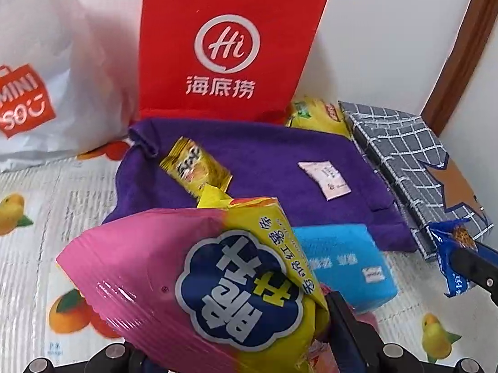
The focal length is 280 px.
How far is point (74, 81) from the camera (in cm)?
24.0
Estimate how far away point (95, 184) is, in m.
0.302
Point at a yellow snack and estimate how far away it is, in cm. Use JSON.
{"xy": [186, 162], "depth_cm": 29.1}
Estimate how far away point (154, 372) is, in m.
0.076
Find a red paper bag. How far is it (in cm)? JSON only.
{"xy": [227, 31], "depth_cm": 28.6}
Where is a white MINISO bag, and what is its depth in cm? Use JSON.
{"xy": [30, 91], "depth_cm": 22.0}
